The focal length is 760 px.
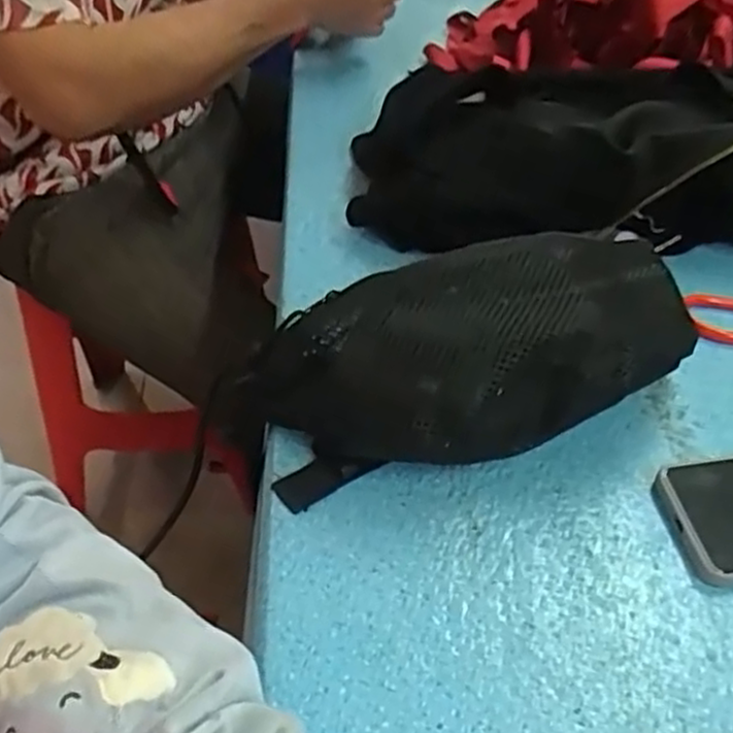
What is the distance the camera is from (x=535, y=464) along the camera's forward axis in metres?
0.433

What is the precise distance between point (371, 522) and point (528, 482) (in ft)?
0.306

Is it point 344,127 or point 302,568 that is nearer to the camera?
point 302,568

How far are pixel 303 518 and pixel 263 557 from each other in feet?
0.100

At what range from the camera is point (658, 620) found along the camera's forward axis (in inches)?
14.08

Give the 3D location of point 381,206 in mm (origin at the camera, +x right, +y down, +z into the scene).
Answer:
(14, -113, 581)

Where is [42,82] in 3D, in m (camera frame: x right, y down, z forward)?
(-0.252, -0.216, 0.659)

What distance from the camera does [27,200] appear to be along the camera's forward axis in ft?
2.748

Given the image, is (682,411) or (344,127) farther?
(344,127)

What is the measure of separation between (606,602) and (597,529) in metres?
0.046

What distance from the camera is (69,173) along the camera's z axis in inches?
32.61

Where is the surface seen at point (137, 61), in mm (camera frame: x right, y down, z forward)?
(-181, -239, 672)

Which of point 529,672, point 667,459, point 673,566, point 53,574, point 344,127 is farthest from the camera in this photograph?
point 344,127

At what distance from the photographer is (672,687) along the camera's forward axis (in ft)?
1.084

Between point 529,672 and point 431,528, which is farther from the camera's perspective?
point 431,528

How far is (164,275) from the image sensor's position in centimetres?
78.0

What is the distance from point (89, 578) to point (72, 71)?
0.484 metres

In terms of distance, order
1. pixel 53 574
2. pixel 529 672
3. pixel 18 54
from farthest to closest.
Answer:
pixel 18 54, pixel 529 672, pixel 53 574

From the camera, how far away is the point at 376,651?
0.347 m

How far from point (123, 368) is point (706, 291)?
1.149 meters

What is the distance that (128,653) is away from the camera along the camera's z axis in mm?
274

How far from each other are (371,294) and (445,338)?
0.159ft

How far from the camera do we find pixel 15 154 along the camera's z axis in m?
0.828
